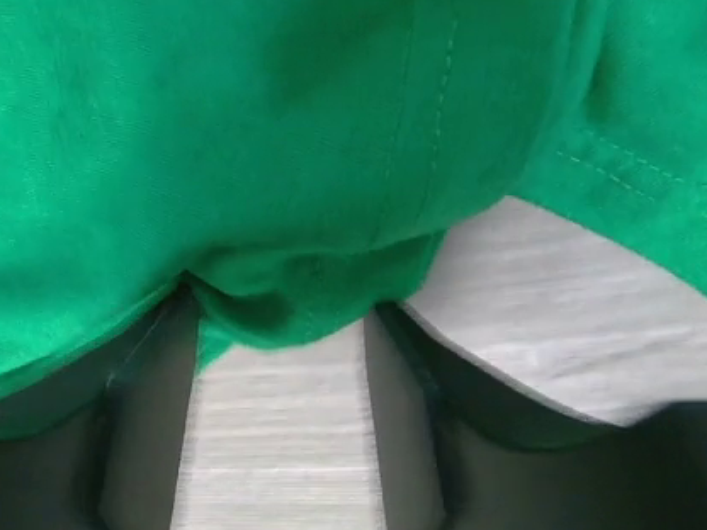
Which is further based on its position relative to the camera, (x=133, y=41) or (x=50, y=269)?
(x=50, y=269)

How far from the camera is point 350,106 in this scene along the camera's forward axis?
117 millimetres

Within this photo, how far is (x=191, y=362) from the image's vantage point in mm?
125

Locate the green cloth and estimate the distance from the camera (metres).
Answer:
(170, 53), 0.117 metres

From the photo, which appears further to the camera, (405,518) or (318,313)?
(318,313)

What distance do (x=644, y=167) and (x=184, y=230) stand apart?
0.086 m

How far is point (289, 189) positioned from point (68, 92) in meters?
0.048

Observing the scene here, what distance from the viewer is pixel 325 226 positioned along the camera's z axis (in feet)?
0.422

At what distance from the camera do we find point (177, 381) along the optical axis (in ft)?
0.365

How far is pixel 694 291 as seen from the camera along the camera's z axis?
14.0 cm

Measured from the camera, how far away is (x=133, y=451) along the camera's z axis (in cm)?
8.1

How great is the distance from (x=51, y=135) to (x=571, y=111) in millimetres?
99

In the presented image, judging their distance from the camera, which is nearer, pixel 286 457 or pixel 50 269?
pixel 50 269

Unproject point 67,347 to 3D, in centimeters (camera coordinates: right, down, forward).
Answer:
(-7.0, 2.0, 15.9)

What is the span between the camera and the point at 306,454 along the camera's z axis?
18.9 centimetres

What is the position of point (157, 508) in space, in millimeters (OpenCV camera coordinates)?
(-29, 35, 96)

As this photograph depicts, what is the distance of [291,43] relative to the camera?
114 mm
